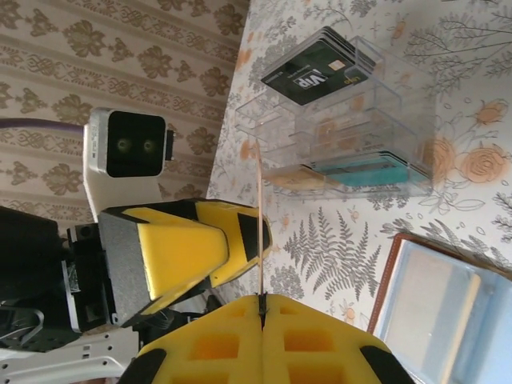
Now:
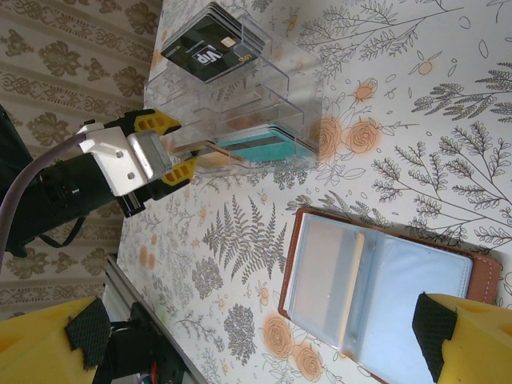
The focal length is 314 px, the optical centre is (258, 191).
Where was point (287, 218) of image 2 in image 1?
[382, 240]
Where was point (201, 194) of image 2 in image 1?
[284, 201]
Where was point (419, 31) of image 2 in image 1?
out of view
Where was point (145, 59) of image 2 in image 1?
[229, 59]
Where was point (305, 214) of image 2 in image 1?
[404, 241]
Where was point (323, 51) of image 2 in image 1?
[437, 64]
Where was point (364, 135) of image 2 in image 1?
[485, 163]
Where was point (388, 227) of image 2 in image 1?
[510, 271]
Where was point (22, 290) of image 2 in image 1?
hidden
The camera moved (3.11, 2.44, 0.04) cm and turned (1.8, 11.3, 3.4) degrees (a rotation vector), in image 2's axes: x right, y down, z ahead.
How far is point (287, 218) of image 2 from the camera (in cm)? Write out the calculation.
Same point in image 1: (382, 240)
Lens distortion: small
With the camera's turn undone = (382, 240) rotated by (-1.8, -11.3, -3.4) degrees = (318, 242)
Disparity in x = 318 - 287 = 31 px
Pixels from centre = 318 - 258 = 60 px
Depth = (focal length * move right - pixels from centre * move ahead) / disparity = (314 * 3.11 - 60 * 0.04) / 31 = (976.54 - 2.4) / 31 = 974.14 / 31 = 31.4 cm
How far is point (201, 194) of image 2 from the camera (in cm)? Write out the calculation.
Same point in image 1: (284, 201)
Lens distortion: small
With the camera's turn undone = (284, 201) rotated by (-1.8, -11.3, -3.4) degrees = (223, 211)
Disparity in x = 223 - 201 = 22 px
Pixels from centre = 223 - 258 = -35 px
Depth = (focal length * move right - pixels from centre * move ahead) / disparity = (314 * 3.11 - (-35) * 0.04) / 22 = (976.54 - (-1.4)) / 22 = 977.94 / 22 = 44.5 cm
